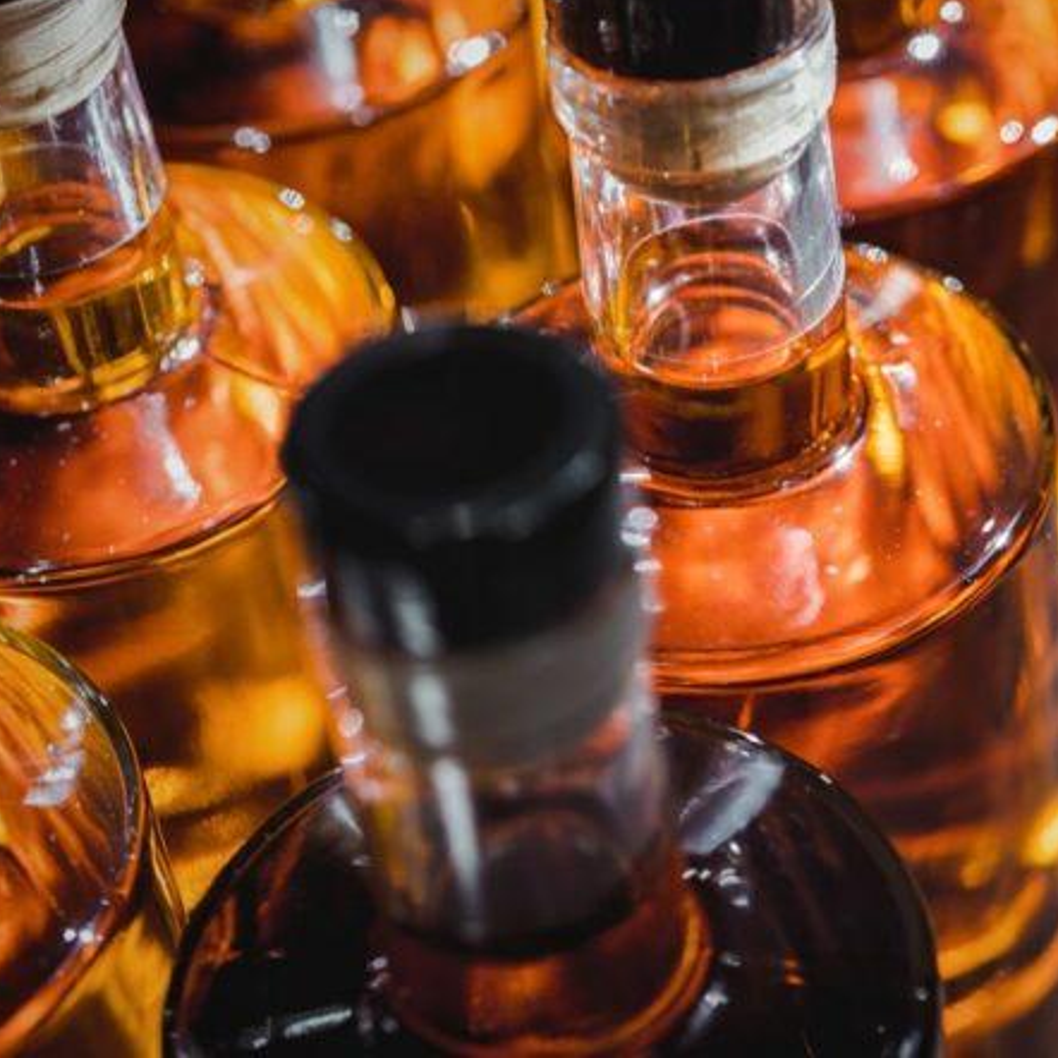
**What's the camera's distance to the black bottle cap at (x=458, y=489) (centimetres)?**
Along the camera's viewing axis, the black bottle cap at (x=458, y=489) is 41.3 centimetres out.

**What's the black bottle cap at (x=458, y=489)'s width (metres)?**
A grasp on the black bottle cap at (x=458, y=489) requires a jaw opening of about 0.034 metres.

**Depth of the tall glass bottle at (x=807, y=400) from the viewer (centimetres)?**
The distance between the lens and the tall glass bottle at (x=807, y=400) is 54.9 centimetres.

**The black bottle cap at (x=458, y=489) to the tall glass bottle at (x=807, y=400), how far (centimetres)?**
In the real scene, the black bottle cap at (x=458, y=489) and the tall glass bottle at (x=807, y=400) are separated by 14.0 centimetres, point to point.

